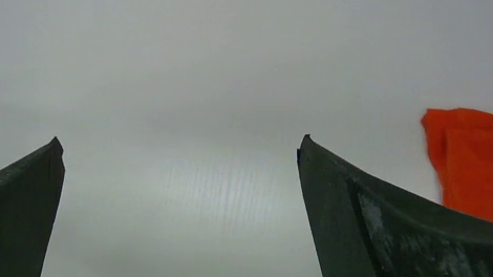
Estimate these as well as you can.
gap between jaw tips and the orange fabric seen at [477, 149]? Answer: 296mm
